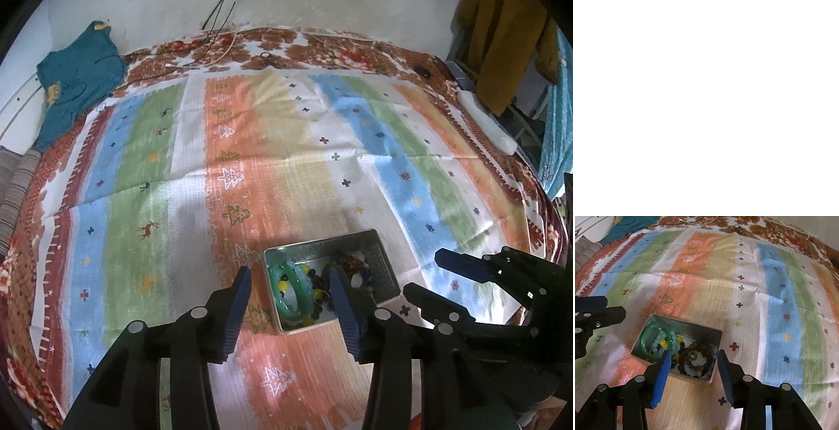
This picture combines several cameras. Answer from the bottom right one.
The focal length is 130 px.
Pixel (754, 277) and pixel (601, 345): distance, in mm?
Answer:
About 476 mm
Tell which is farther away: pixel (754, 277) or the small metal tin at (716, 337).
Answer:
Pixel (754, 277)
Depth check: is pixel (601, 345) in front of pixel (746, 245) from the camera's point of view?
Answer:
Yes
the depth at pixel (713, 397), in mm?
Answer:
About 211 mm
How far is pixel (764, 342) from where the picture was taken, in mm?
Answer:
About 280 mm
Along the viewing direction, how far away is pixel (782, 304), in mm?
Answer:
About 334 mm
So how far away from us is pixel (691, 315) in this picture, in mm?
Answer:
About 314 mm
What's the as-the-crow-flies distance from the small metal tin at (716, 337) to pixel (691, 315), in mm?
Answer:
About 104 mm
